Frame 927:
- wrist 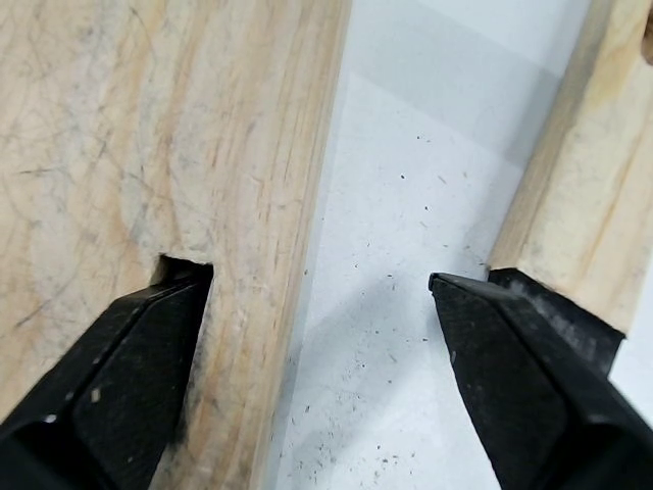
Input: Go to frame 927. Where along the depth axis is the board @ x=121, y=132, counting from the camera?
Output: 88 mm
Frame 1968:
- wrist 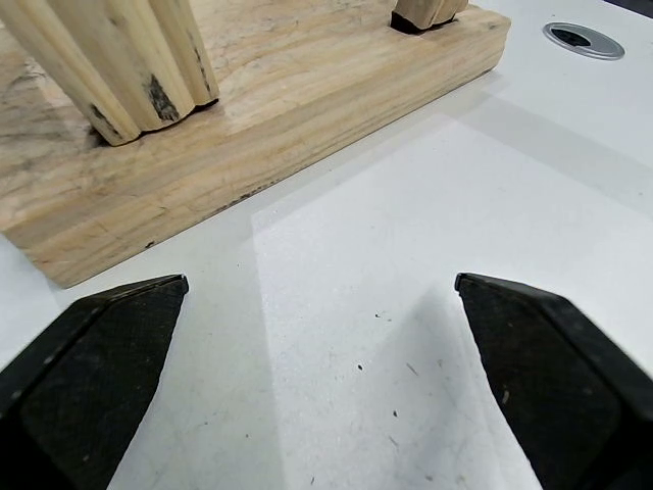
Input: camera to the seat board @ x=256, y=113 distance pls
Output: 110 mm
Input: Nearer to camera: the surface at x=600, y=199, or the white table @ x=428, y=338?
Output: The white table @ x=428, y=338
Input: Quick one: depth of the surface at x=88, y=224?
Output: 93 mm
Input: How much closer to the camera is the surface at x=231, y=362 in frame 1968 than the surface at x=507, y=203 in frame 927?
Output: 24 mm
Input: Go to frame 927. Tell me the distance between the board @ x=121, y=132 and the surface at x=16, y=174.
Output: 32 mm
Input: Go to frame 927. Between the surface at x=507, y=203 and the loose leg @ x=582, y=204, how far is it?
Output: 24 mm
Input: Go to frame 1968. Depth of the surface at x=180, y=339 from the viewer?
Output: 94 mm
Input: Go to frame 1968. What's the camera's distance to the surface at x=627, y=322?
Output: 100 mm
